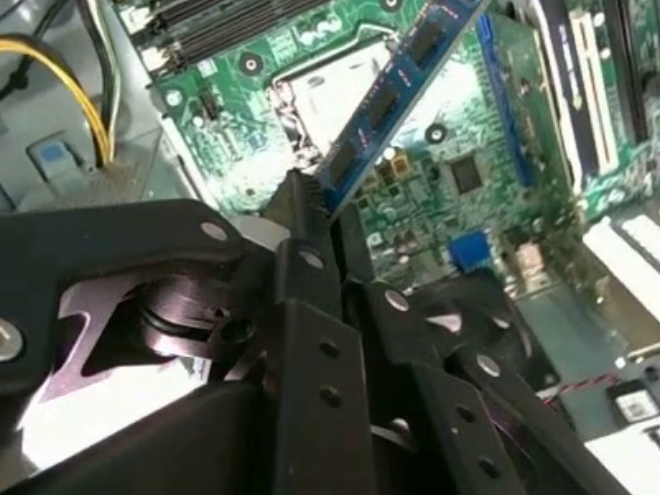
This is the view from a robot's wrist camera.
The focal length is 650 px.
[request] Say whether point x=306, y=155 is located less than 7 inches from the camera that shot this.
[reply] nope
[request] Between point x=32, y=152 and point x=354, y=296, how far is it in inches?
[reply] roughly 11.1 inches
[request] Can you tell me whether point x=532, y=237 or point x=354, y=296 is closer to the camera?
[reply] point x=354, y=296
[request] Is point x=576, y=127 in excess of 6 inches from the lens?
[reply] yep
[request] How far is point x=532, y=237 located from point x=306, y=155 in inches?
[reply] roughly 5.4 inches
